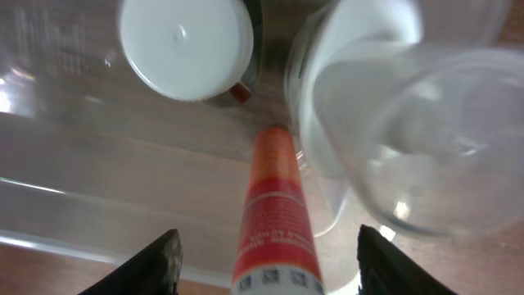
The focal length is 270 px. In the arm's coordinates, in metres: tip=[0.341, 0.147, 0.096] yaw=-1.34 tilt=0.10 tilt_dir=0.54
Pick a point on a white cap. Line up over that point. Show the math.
White cap: at (186, 37)
Spot straight below the gripper: (264, 147)
Gap right in the picture ~ -0.016 m
Gap up in the picture ~ 0.067 m
Picture right, in the arm's axes = (cos(yaw), sin(yaw)) = (cos(-1.34), sin(-1.34)) = (0.229, -0.973)
Picture up, in the arm's axes = (-sin(yaw), cos(yaw)) = (0.973, 0.229)
Move = gap right * picture right + gap up * picture up = -0.016 * (0.229, -0.973) + 0.067 * (0.973, 0.229) = (0.062, 0.031) m
New position = tip + move = (0.341, 0.147) + (0.062, 0.031) = (0.403, 0.178) m
Length of the move = sqrt(0.062**2 + 0.031**2) = 0.069 m
Lined up before moving (within 0.02 m)? 0.069 >= 0.02, so no
